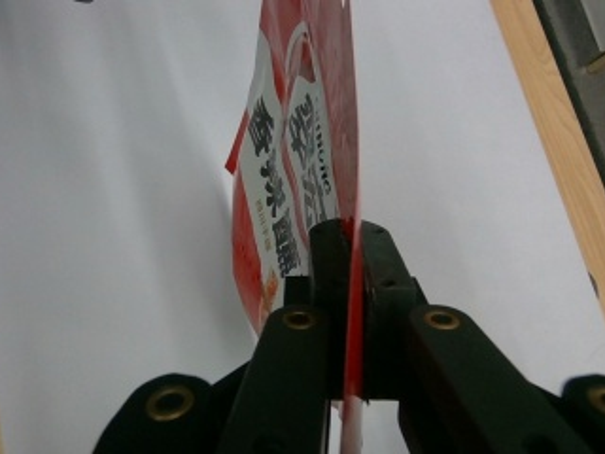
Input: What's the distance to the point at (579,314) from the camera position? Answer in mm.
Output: about 383mm
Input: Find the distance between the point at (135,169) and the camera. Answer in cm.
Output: about 31cm
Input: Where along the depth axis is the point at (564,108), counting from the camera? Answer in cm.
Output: about 46cm
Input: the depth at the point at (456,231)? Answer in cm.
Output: about 37cm
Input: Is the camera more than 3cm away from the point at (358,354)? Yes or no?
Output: yes
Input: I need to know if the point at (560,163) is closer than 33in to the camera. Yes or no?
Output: yes
